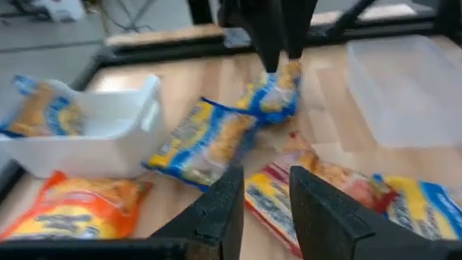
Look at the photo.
> Does the blue packet seen at column 269, row 99 have a width larger than 6 centimeters? Write 1 for yes and 0 for no.
1
> I need to know which of the orange Maruchan packet seen at column 85, row 209 and the blue packet seen at column 269, row 99 is farther from the camera.
The blue packet
> camera to the white bin seen at column 121, row 139 distance pls
Answer in centimeters.
33.8 centimeters
